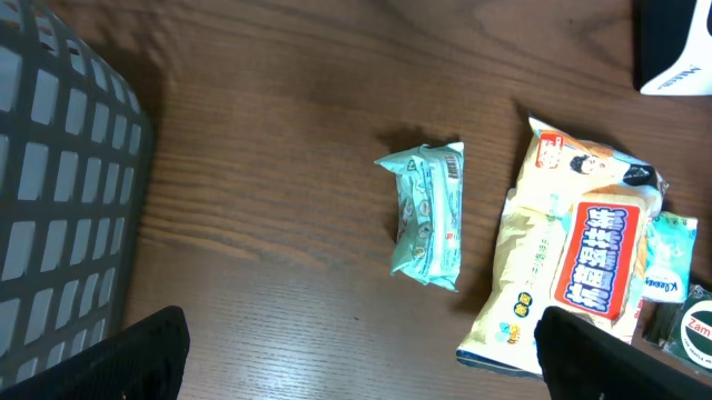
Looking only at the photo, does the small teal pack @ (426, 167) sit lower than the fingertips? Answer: No.
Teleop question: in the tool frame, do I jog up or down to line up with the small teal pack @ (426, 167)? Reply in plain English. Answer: The gripper should go down.
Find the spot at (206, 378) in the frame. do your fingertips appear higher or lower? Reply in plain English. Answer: The fingertips are higher in the frame.
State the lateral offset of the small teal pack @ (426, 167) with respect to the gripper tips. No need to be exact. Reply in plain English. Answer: Maybe 53 millimetres to the right.
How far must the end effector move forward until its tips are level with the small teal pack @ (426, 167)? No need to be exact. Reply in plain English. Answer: It's 193 millimetres.
